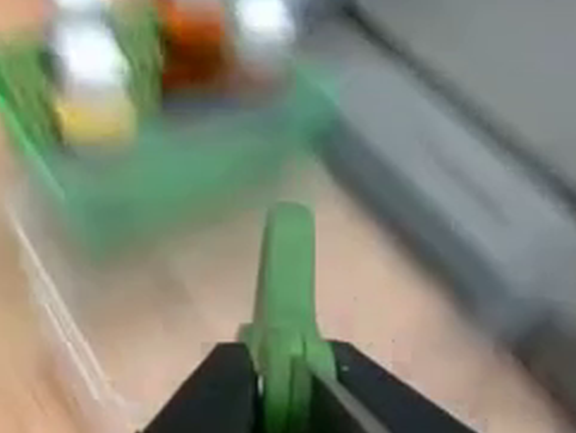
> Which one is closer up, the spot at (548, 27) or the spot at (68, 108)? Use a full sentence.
The spot at (548, 27) and the spot at (68, 108) differ in depth, and the closer of them is the spot at (68, 108).
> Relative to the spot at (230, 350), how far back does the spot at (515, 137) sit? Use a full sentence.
From the viewpoint, the spot at (515, 137) is farther than the spot at (230, 350) by approximately 183.1 cm.
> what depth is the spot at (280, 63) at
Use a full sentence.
Along the camera's viewing axis, the spot at (280, 63) is 35.5 cm out.
